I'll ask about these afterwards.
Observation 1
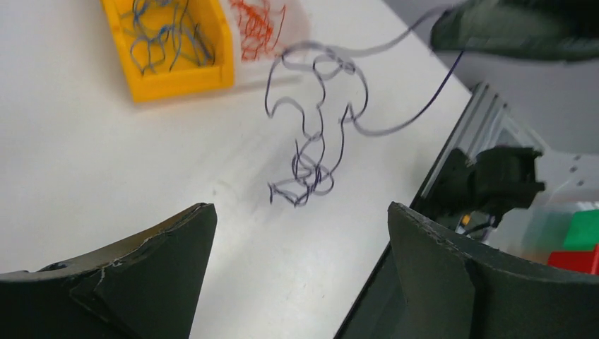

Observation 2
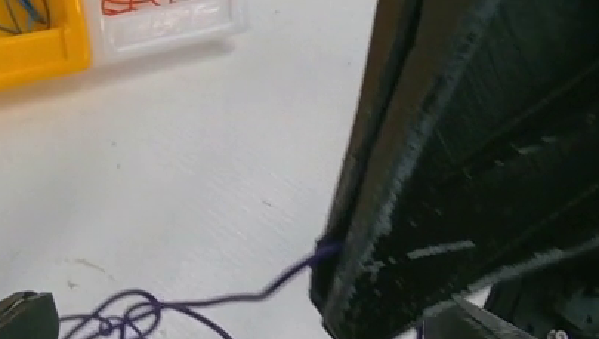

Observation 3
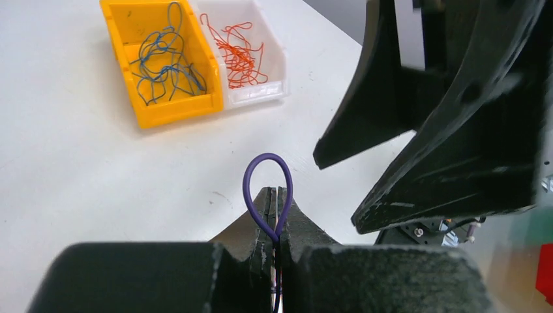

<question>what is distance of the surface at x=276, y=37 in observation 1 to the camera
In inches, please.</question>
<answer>17.4in</answer>
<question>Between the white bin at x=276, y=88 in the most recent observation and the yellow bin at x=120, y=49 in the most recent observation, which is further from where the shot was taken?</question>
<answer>The white bin</answer>
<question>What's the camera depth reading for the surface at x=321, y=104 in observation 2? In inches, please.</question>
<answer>19.5in</answer>
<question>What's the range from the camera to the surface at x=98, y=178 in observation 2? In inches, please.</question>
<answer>15.6in</answer>
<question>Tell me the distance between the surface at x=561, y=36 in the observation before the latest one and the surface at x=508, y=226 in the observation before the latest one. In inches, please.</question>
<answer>1.3in</answer>
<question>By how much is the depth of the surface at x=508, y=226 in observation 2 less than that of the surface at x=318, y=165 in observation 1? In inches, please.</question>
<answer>12.7in</answer>
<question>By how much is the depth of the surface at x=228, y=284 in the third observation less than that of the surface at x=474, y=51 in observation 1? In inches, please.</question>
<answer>5.1in</answer>
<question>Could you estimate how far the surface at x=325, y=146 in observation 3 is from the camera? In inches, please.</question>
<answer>8.2in</answer>
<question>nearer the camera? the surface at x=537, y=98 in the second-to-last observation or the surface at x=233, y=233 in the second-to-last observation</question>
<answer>The surface at x=537, y=98 in the second-to-last observation</answer>
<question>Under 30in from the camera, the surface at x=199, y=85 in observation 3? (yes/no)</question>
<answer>Yes</answer>
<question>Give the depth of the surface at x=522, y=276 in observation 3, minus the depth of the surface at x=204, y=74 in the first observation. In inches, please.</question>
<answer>5.3in</answer>
